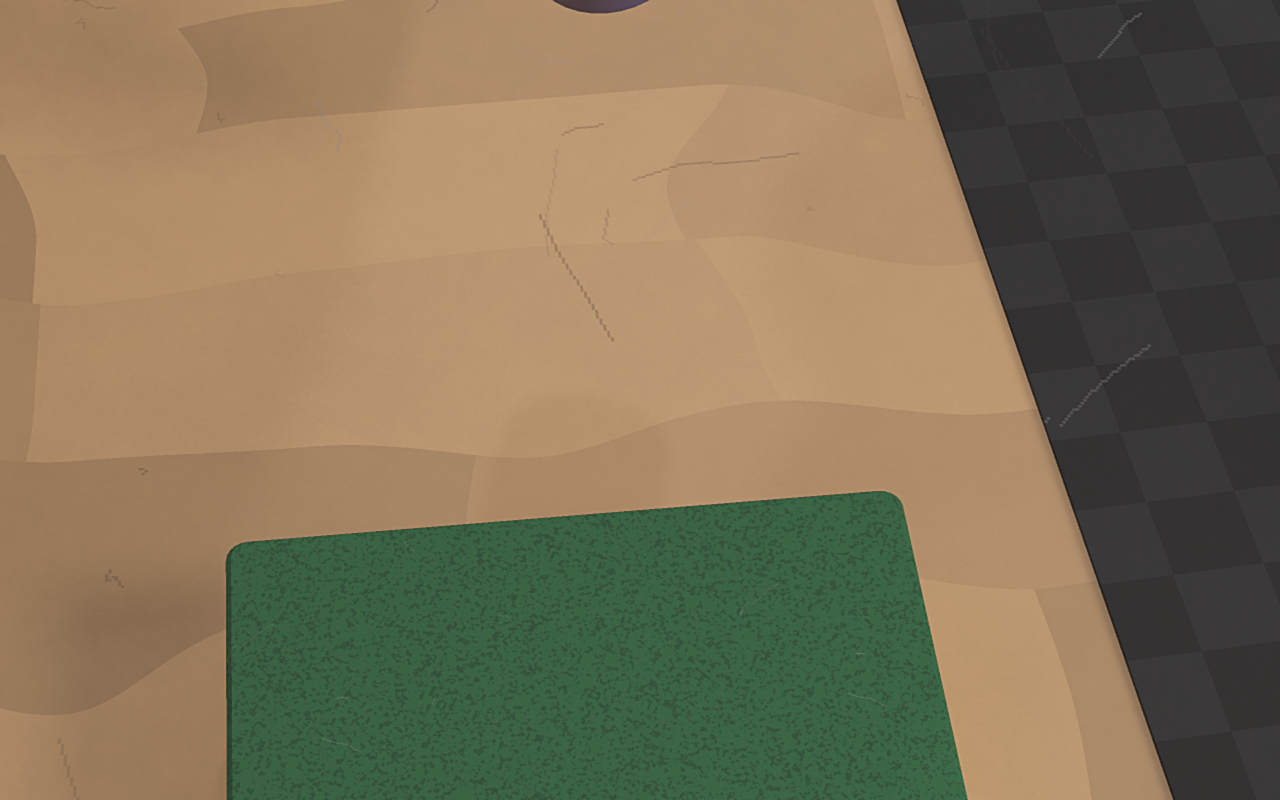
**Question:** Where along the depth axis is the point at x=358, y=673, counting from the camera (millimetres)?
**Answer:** 409

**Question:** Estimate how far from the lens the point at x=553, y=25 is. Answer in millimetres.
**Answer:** 559

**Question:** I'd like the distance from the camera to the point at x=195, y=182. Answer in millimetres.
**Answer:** 527

